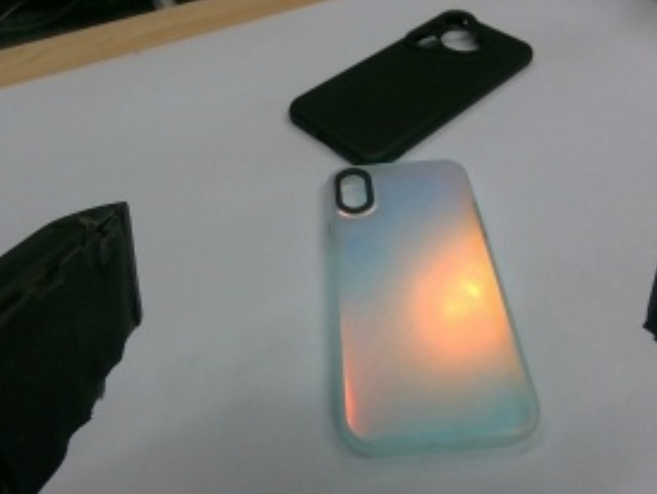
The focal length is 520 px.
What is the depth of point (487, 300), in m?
0.23
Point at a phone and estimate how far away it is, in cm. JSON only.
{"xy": [435, 392], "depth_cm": 20.5}
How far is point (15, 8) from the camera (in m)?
1.73
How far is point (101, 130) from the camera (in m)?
0.32
